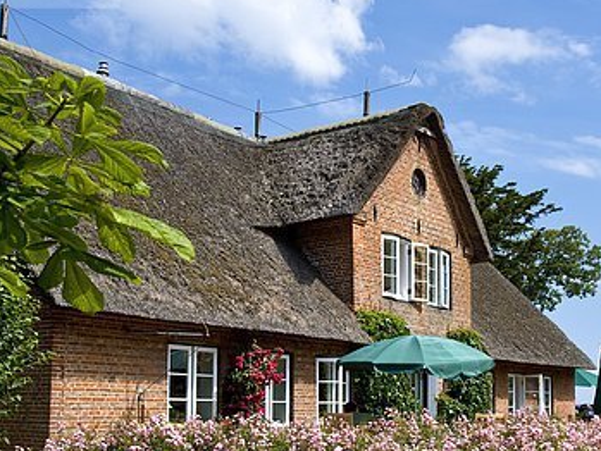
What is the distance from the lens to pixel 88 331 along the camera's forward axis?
15033 millimetres

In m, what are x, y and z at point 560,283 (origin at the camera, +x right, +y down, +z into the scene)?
(13.43, 2.98, 47.47)

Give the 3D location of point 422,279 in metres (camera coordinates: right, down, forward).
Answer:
(3.04, 1.35, 23.13)

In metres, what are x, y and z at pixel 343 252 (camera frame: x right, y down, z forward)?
(0.98, 0.60, 21.13)

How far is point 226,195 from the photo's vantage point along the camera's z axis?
21.1 metres

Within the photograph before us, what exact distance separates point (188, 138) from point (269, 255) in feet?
12.7

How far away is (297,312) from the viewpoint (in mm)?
18787

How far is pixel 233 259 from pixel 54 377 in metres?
5.25

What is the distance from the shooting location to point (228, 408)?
1762 cm

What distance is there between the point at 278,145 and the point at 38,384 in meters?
11.4

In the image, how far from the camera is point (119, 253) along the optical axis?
8.19 feet

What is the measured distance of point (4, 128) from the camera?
2.33 m

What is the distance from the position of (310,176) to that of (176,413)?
7682 mm

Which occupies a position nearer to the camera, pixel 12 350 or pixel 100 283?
pixel 12 350

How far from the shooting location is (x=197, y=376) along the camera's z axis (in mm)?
17100

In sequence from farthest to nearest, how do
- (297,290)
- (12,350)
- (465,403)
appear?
1. (465,403)
2. (297,290)
3. (12,350)

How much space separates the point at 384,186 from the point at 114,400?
9194mm

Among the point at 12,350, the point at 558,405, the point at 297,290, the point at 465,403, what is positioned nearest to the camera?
the point at 12,350

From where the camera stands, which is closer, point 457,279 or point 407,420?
point 407,420

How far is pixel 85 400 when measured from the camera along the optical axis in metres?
15.0

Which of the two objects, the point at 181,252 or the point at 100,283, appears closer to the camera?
the point at 181,252

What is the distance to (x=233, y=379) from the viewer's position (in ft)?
57.5

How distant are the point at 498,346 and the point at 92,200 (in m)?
23.8
